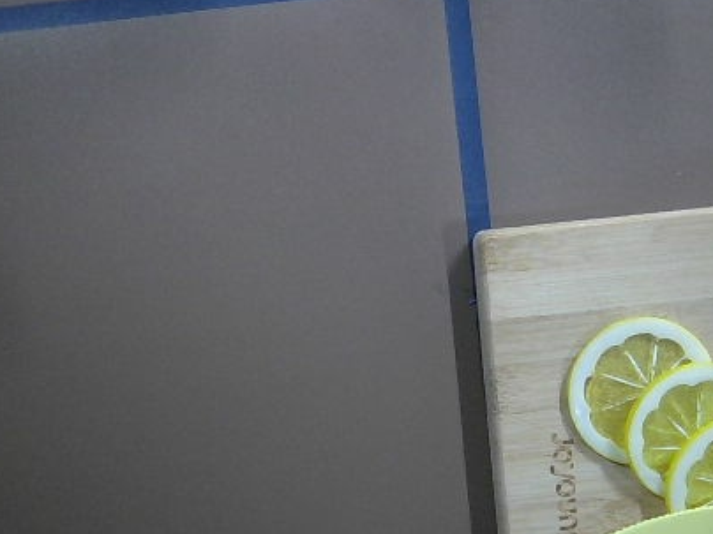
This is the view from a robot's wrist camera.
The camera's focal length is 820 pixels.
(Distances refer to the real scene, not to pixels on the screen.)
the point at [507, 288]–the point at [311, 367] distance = 8.7 cm
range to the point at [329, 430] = 34.0 cm
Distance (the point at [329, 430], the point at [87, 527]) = 10.9 cm
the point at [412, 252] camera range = 34.0 cm
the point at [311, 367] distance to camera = 34.0 cm
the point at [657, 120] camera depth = 34.0 cm
